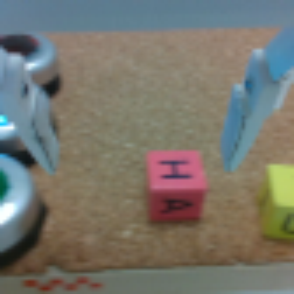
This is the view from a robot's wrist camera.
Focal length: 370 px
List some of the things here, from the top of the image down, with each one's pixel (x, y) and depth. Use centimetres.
1. red letter cube: [176, 180], 23.3 cm
2. yellow letter cube: [278, 187], 23.4 cm

